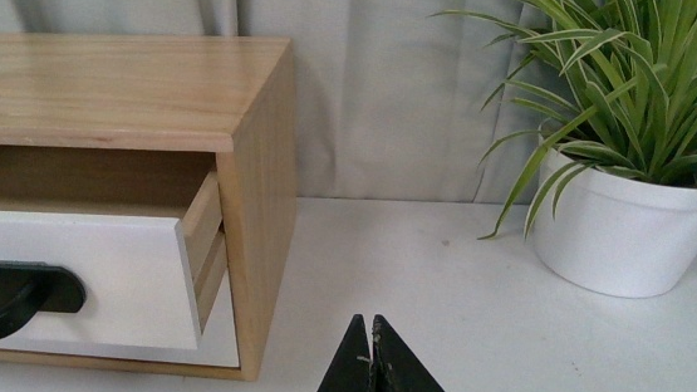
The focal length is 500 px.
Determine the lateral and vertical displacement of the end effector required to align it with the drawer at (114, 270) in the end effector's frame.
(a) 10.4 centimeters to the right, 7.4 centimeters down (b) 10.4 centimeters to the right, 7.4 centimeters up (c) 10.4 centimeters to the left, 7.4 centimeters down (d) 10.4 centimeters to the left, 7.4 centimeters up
c
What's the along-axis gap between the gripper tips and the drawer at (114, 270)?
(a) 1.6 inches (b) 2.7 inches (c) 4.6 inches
c
